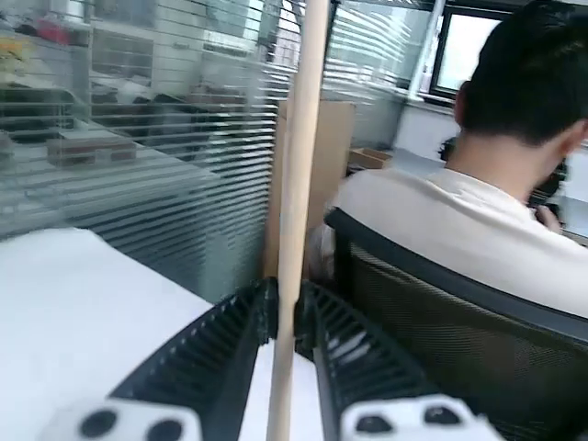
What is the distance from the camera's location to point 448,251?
0.55 meters

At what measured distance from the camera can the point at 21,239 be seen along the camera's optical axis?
0.69m

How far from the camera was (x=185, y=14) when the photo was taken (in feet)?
3.05

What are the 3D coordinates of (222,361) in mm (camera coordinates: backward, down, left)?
(-93, 32, 18)

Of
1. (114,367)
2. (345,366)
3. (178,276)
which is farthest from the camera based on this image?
(178,276)

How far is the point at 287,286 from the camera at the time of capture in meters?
0.13

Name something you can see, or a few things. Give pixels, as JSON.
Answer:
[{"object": "chopstick", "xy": [299, 138]}]

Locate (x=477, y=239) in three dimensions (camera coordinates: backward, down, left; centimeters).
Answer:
(-53.5, 2.4, -22.4)

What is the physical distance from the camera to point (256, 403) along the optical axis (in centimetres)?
46.5

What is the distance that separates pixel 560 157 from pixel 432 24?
1658mm

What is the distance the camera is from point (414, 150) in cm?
215.2

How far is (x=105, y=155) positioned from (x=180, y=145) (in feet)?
0.66

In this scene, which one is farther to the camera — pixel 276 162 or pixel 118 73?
pixel 276 162

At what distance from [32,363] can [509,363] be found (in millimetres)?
579

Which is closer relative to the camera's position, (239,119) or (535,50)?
(535,50)

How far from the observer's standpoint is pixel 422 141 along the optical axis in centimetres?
213.1

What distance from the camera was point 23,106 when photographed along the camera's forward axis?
2.340ft

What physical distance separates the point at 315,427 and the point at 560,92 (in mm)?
501
